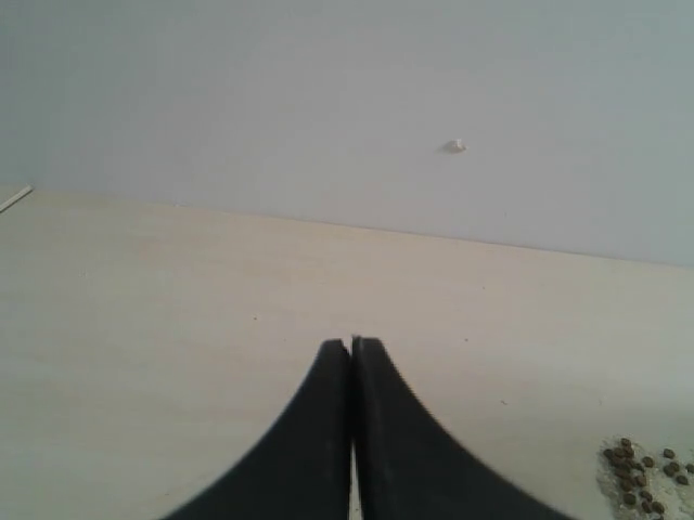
Pixel (632, 297) and pixel (162, 343): which one is nearer to the camera?
Pixel (162, 343).

I want to know how far pixel (361, 278) is from the camera.
Approximately 58.4 cm.

Tell which is farther away: pixel (130, 76) or pixel (660, 245).
Pixel (660, 245).

